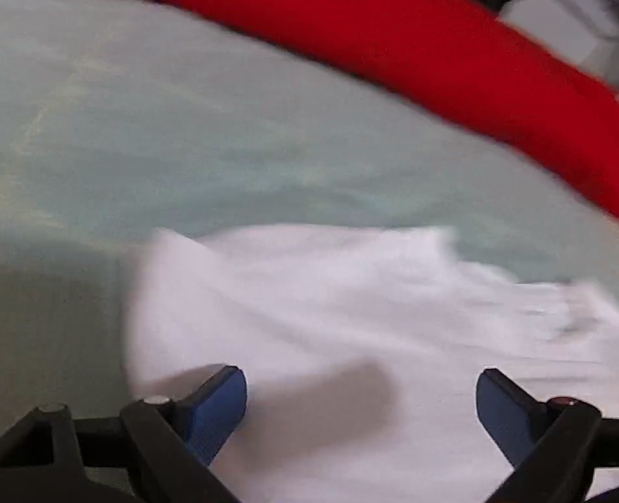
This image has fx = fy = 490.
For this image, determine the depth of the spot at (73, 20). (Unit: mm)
Depth: 303 millimeters.
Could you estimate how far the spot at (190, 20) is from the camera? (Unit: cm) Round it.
Roughly 39 centimeters from the viewpoint.
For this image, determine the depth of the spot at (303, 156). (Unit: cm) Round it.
About 31 centimeters from the camera.
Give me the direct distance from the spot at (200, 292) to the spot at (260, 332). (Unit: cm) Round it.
About 3 centimeters, straight-line.
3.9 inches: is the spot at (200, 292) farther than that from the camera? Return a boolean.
True
